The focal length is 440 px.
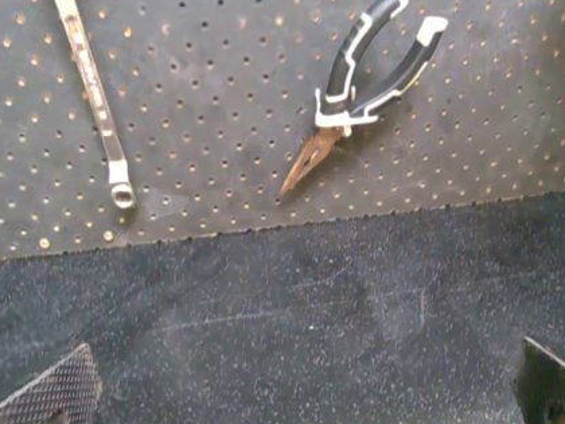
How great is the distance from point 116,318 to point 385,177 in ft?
0.781

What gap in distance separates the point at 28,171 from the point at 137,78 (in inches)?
4.43

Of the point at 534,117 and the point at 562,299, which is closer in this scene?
the point at 562,299

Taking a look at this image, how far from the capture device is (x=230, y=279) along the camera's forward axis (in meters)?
0.333

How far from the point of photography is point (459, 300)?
300mm

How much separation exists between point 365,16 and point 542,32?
0.159 meters

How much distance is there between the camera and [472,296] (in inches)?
11.90

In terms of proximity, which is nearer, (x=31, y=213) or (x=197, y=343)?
(x=197, y=343)

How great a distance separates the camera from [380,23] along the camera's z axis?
268 millimetres

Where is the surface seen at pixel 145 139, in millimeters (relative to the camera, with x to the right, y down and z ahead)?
(-103, -55, 332)

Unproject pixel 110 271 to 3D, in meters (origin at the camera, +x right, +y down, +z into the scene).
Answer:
(-0.136, 0.047, 0.350)

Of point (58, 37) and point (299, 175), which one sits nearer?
point (58, 37)

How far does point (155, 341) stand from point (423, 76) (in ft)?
0.896

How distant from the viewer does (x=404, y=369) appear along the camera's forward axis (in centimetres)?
26.1

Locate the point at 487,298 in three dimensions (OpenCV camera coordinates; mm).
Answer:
(143, 60, 300)

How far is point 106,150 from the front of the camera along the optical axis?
329 millimetres

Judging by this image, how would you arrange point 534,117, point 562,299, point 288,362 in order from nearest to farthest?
1. point 288,362
2. point 562,299
3. point 534,117

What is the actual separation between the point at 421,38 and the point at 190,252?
0.236 metres

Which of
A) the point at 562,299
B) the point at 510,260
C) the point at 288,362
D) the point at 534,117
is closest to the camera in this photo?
the point at 288,362

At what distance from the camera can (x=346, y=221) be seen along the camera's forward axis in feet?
1.254

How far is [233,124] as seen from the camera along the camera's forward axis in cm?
33.3

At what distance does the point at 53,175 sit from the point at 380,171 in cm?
26.0

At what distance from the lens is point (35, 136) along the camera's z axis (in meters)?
0.321
